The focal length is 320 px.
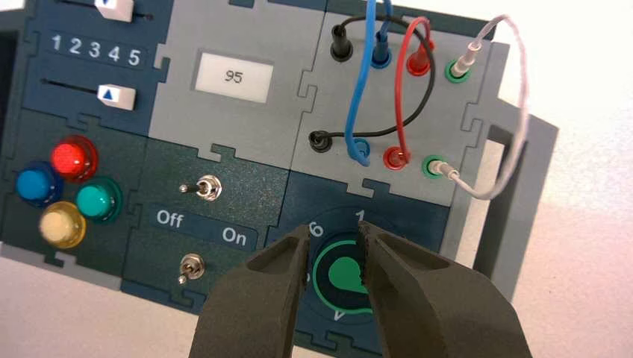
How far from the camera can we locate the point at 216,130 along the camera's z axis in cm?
20.2

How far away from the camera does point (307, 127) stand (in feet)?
0.64

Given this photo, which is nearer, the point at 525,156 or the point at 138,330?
the point at 525,156

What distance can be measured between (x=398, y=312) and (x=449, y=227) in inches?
3.70

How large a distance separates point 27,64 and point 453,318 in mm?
294

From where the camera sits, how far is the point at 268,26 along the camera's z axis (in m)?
0.20

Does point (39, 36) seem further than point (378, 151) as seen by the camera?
Yes

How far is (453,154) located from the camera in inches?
7.22

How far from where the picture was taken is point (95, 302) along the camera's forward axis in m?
0.22

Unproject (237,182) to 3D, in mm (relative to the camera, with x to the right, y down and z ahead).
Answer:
(-47, 1, 202)

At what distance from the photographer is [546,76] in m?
0.18

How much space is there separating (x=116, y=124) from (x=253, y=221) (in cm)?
11.4

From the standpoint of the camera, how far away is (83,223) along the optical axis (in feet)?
0.71

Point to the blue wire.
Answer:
(358, 90)

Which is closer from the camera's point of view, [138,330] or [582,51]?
[582,51]

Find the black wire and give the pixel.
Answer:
(424, 101)

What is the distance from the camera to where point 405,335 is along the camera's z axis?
0.10m

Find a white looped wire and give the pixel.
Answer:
(523, 89)

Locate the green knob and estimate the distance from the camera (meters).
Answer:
(339, 272), 0.174 meters

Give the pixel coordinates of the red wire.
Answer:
(398,90)

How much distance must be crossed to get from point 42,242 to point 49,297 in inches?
1.61

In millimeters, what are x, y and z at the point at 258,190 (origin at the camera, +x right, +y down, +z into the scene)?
(-33, 6, 200)
